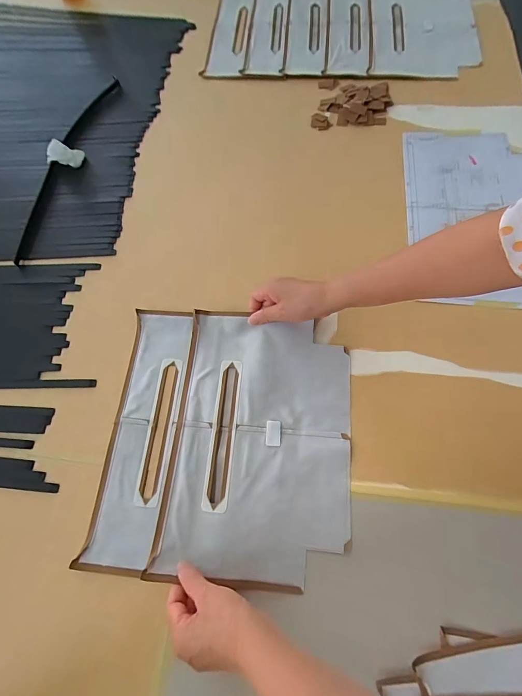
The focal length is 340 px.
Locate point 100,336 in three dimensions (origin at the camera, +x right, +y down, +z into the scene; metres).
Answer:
(-0.247, -0.017, 0.527)

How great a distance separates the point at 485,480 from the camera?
1.438ft

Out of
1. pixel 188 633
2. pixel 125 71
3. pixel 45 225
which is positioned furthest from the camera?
pixel 125 71

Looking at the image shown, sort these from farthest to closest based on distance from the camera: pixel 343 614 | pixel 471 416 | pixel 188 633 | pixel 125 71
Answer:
pixel 125 71, pixel 471 416, pixel 343 614, pixel 188 633

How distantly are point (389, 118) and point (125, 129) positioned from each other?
1.716 ft

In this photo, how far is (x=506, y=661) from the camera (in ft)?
1.22

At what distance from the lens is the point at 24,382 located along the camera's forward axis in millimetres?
504

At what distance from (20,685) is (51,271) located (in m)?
0.54

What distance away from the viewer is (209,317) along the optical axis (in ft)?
1.73

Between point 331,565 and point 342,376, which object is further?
point 342,376

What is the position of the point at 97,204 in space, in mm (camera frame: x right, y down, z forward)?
(-296, -259, 614)

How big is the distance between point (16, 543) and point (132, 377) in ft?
0.81

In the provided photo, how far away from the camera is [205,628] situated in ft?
1.11

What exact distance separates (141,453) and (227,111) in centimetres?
74.8

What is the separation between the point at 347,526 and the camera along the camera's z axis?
430mm

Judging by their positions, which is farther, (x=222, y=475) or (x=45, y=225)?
(x=45, y=225)

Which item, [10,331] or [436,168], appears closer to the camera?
[10,331]

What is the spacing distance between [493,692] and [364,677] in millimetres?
130

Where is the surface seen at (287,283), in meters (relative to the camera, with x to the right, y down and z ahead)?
(0.037, -0.091, 0.479)

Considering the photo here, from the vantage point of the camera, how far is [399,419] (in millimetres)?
474

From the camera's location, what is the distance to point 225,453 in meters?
0.47

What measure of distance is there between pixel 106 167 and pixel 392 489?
72.4 cm

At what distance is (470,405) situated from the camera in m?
0.47
